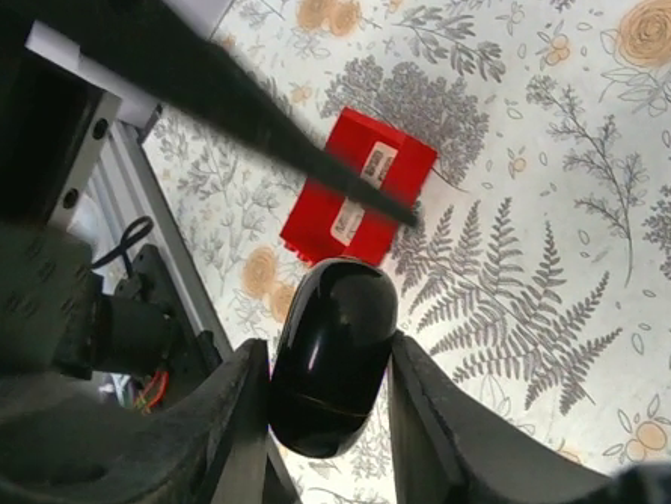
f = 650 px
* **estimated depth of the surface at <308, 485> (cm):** 41.2
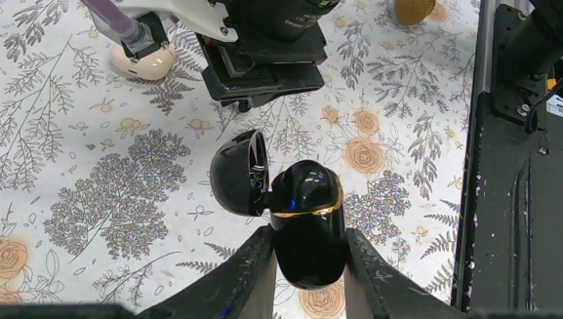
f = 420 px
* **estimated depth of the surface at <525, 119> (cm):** 46.8
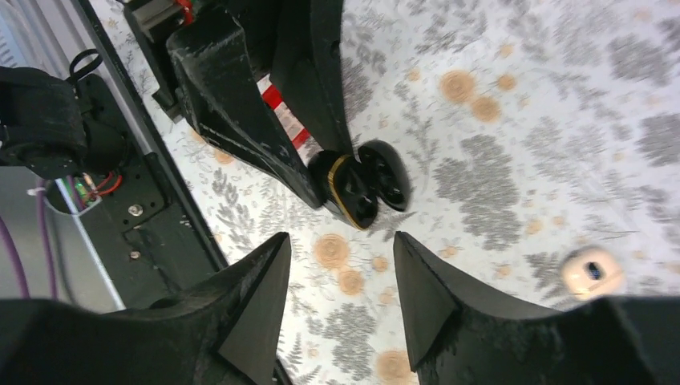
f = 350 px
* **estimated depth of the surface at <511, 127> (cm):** 39.0
